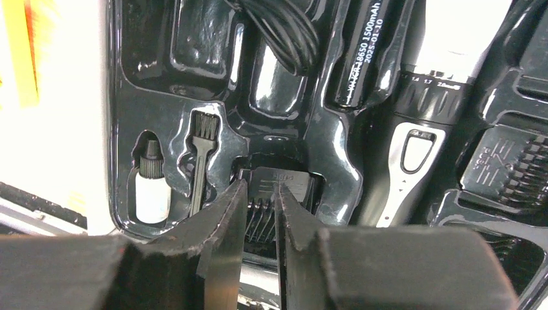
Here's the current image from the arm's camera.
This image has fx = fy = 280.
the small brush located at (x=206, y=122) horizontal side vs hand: Left.
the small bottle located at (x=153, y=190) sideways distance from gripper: 0.06 metres left.
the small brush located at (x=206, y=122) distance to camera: 0.15 metres.
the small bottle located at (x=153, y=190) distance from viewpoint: 0.17 metres.
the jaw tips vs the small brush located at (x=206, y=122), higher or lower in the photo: Lower.
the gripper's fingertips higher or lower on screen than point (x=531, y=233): Higher.
